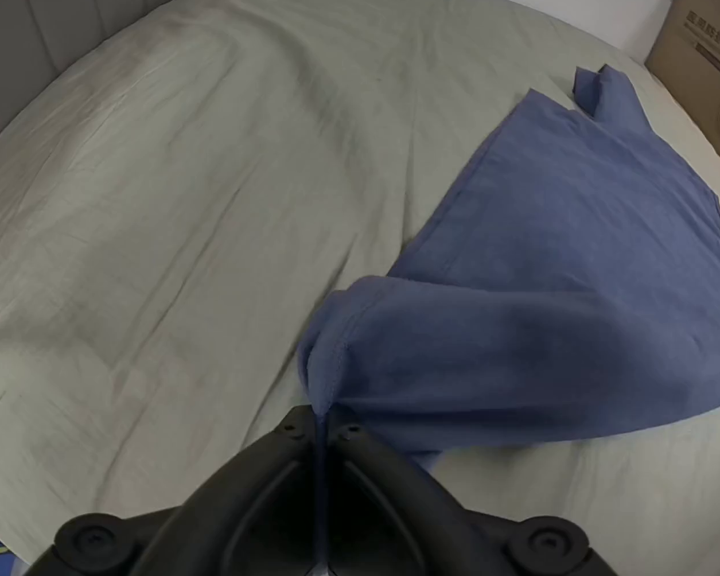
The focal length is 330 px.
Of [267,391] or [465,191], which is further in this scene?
[465,191]

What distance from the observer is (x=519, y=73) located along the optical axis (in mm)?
332

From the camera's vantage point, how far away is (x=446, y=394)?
0.145m

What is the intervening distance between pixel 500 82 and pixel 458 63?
0.055 meters

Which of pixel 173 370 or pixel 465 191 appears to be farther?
pixel 465 191

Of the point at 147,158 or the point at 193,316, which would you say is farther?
the point at 147,158

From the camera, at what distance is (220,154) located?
0.208 m

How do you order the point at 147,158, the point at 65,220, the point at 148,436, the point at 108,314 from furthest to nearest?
the point at 147,158
the point at 65,220
the point at 108,314
the point at 148,436

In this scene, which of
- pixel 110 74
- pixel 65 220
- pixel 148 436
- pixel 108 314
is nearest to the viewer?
pixel 148 436

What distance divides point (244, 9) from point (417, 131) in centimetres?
41.5

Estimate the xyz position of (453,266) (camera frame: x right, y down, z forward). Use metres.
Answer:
(0.054, -0.012, 0.183)

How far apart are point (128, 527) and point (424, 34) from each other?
52.2 centimetres

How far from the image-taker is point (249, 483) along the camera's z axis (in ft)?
0.212

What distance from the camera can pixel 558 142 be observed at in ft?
0.844

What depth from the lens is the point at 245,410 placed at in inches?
5.47

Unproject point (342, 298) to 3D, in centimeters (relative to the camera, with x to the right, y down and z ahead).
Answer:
(-0.9, 0.5, 16.3)

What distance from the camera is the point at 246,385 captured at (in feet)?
0.473

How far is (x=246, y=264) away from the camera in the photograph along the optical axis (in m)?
0.172

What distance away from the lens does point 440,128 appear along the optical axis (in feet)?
0.806

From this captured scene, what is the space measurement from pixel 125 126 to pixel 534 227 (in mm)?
343

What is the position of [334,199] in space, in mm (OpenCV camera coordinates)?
(-16, -55, 198)

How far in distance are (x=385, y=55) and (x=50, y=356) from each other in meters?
0.409

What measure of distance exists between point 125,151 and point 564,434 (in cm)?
36.6
